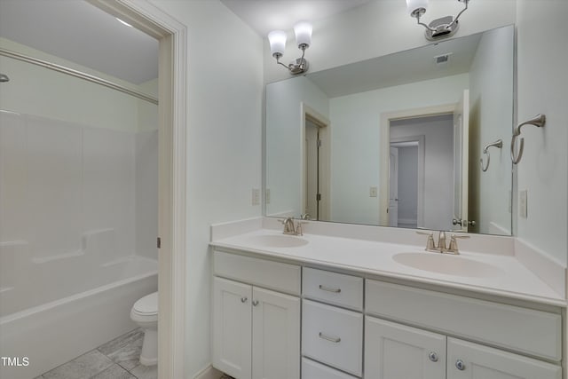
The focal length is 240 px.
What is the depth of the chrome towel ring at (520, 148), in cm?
99.8
